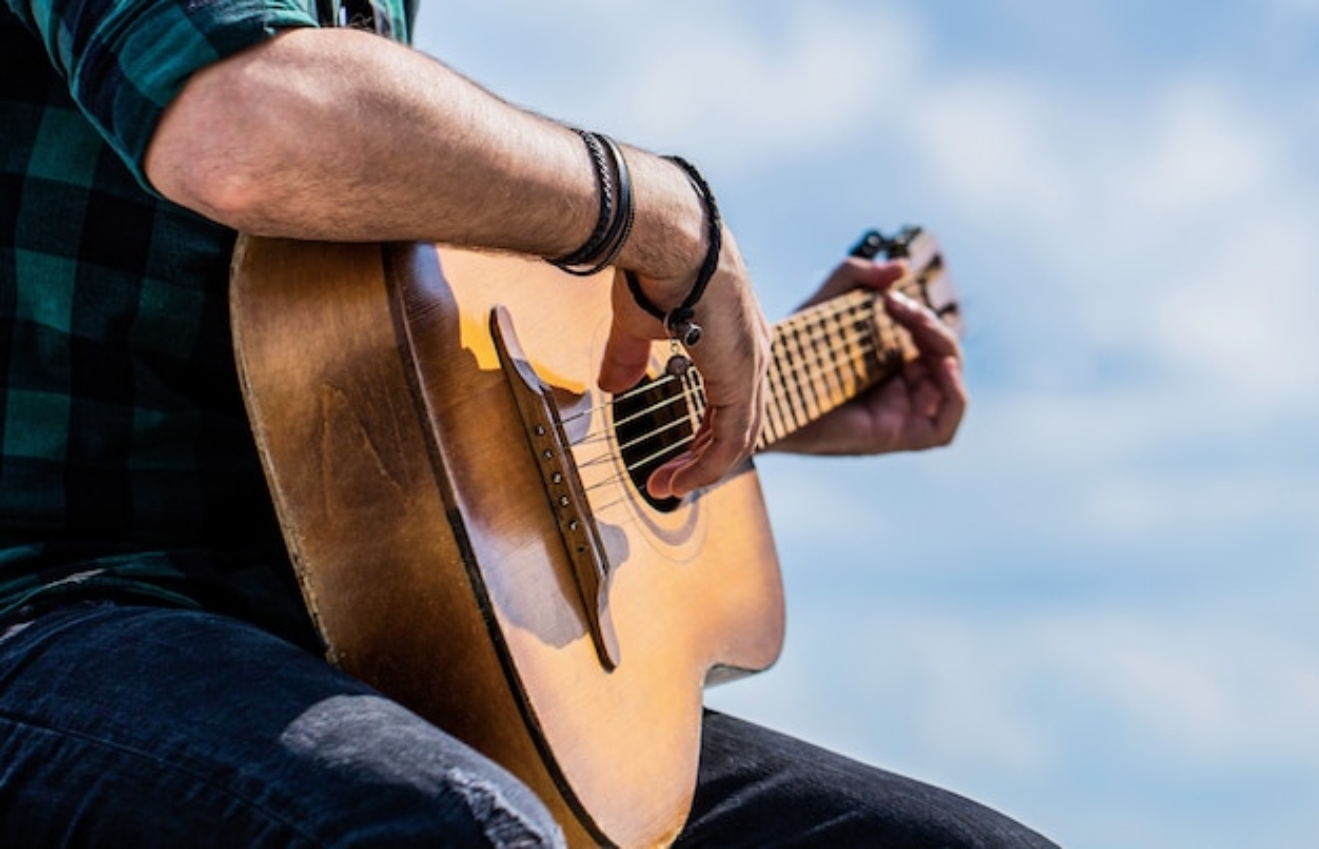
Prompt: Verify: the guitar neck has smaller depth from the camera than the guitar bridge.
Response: No.

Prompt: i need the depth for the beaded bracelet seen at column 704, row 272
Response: 118.3 cm.

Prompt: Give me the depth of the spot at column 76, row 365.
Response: 112.0 cm.

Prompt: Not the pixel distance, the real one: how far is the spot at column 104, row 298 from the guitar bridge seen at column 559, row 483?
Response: 21.6 cm.

